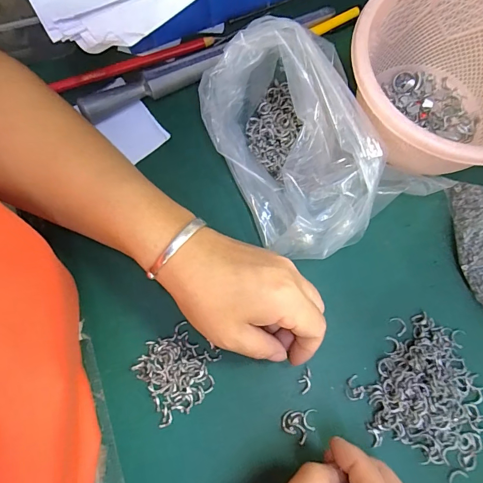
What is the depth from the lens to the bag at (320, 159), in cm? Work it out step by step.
Edge pixels: (220, 56), (367, 225)
True size across the line of sight ≈ 16.4 cm
Size in the image = √((367 − 220)² + (225 − 56)²) = 224 px
Focal length ≈ 380 px
Distance from the camera = focal length × true size / size in the image = 380 × 16.4 / 224 = 27.8 cm
